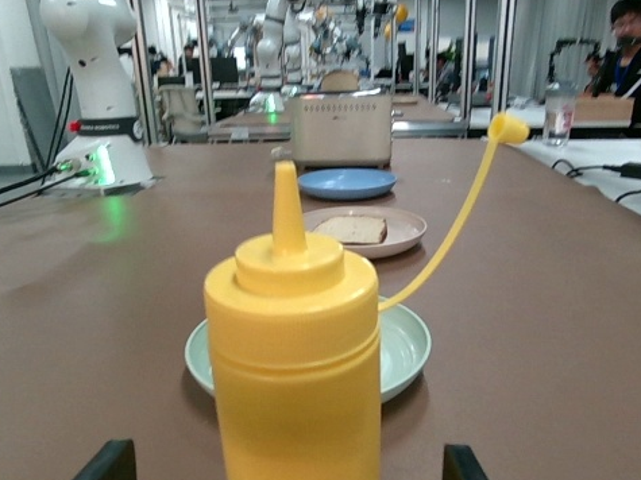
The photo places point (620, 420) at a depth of 35 cm.
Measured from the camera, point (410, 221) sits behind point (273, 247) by 59 cm.
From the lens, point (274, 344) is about 16 cm away.
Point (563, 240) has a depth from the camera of 72 cm.
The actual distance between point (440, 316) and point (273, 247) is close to 37 cm.
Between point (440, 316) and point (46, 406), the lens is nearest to point (46, 406).
